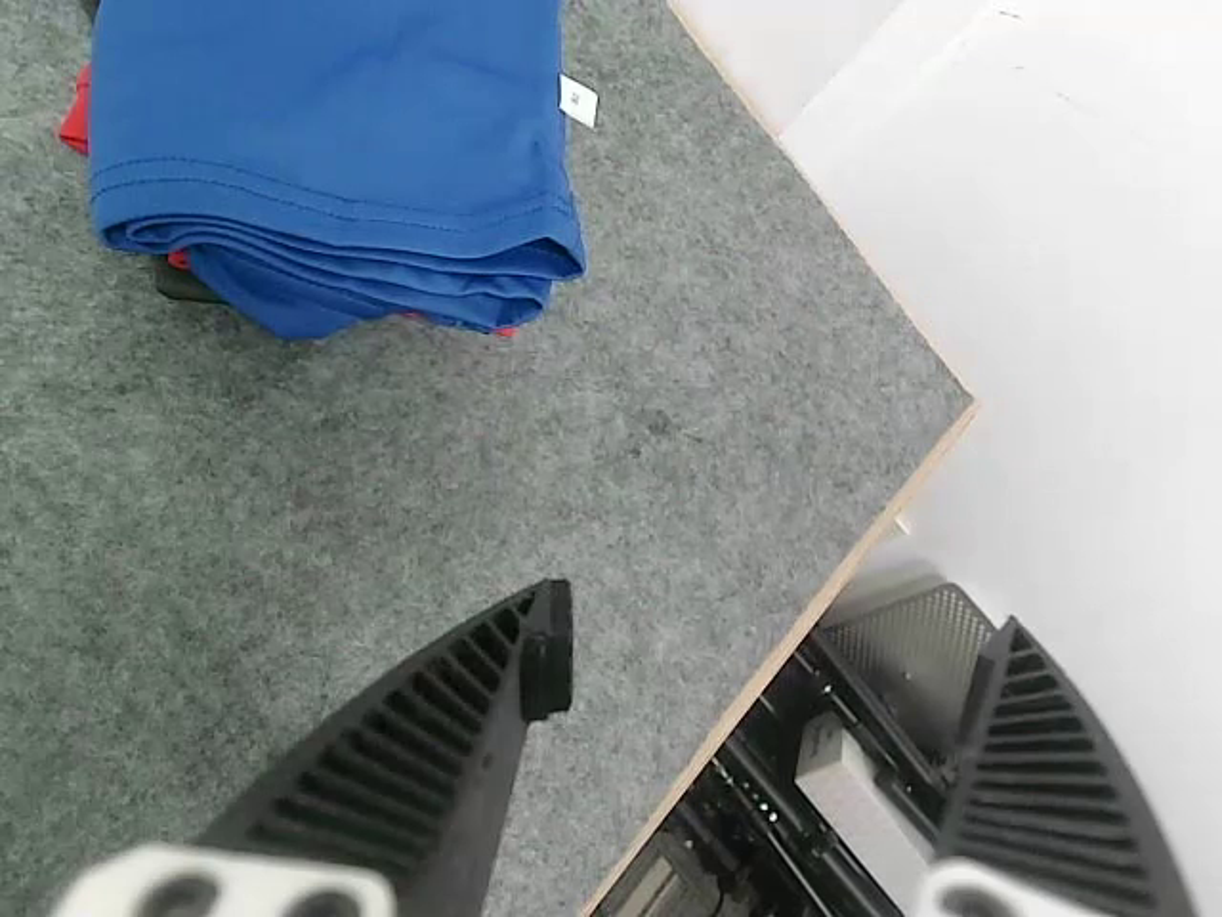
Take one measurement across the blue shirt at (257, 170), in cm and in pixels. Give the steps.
Actual size ≈ 14.0 cm
Opposite edges: (90, 170), (566, 170)
Apparent size = 566 − 90 = 476 px
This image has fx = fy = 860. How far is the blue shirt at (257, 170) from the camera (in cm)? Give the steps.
Depth = focal length × actual size ÷ apparent size = 860 × 14.0 ÷ 476 = 25.3 cm
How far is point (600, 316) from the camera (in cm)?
37.2
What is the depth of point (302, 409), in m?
0.29
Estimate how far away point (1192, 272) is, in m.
0.59
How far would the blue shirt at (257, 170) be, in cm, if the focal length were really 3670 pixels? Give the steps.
Depth = focal length × actual size ÷ apparent size = 3670 × 14.0 ÷ 476 = 107.9 cm
